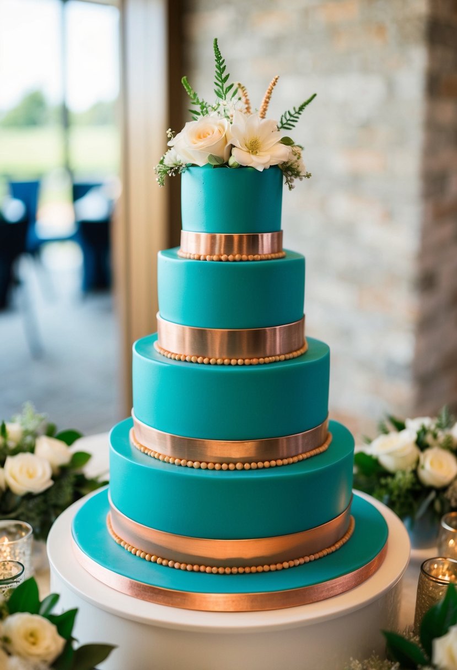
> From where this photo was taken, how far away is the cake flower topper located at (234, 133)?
Approximately 1417 mm.
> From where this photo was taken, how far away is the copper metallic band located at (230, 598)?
Approximately 1395 mm.
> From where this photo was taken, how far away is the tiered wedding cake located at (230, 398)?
Approximately 1445 mm.
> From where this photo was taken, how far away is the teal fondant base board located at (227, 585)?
Approximately 1417 mm.
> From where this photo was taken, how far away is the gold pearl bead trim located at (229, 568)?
Approximately 1449 mm.
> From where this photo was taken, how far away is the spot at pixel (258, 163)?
Approximately 1424 mm.
